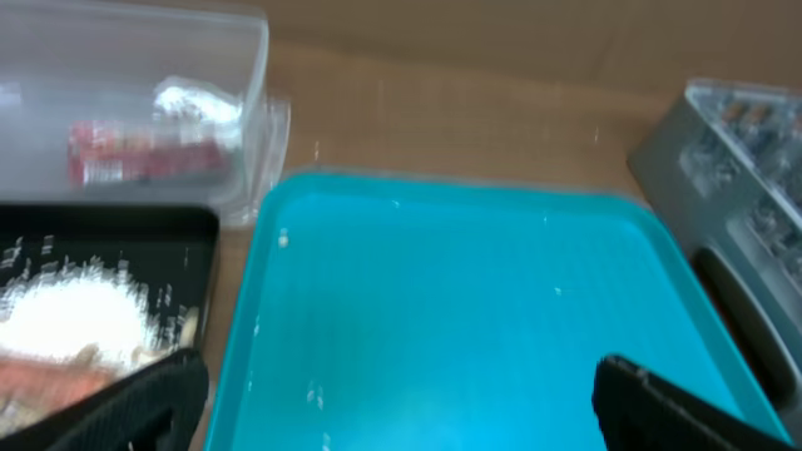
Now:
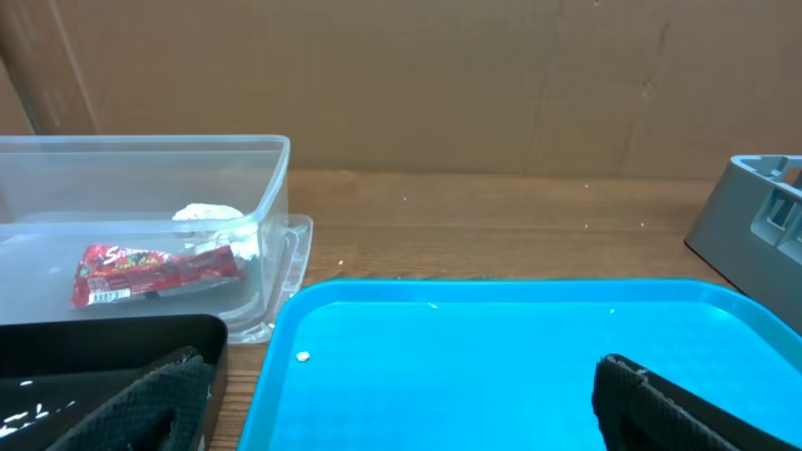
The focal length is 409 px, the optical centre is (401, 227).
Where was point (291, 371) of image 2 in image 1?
[274, 252]
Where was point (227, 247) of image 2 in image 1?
[211, 139]
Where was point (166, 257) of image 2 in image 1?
[153, 143]
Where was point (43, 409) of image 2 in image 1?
[68, 268]
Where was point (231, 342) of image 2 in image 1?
[222, 227]
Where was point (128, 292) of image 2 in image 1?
[120, 174]
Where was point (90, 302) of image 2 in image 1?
[86, 181]
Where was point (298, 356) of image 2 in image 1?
[279, 241]
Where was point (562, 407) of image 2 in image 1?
[488, 294]
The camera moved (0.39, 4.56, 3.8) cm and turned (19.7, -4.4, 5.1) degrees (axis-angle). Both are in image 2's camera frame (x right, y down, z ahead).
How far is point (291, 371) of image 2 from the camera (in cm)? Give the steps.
In image 1: (274, 252)
Lens distortion: small
Corrected for the turn = (274, 252) rotated by (-19.7, 4.4, -5.1) degrees = (308, 411)
Disparity in y = 411 − 371 = 40 px
Pixels from centre = 411 − 227 = 184 px
Depth = (focal length × move down − pixels from centre × move ahead) ÷ disparity = (409 × 4.56 − 184 × 3.8) ÷ 40 = (1865.04 − 699.2) ÷ 40 = 1165.84 ÷ 40 = 29.1 cm
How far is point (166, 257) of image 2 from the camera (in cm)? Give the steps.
In image 1: (153, 143)
Lens distortion: small
Corrected for the turn = (153, 143) rotated by (-19.7, 4.4, -5.1) degrees = (195, 306)
Disparity in y = 306 − 257 = 49 px
Pixels from centre = 306 − 227 = 79 px
Depth = (focal length × move down − pixels from centre × move ahead) ÷ disparity = (409 × 4.56 − 79 × 3.8) ÷ 49 = (1865.04 − 300.2) ÷ 49 = 1564.84 ÷ 49 = 31.9 cm
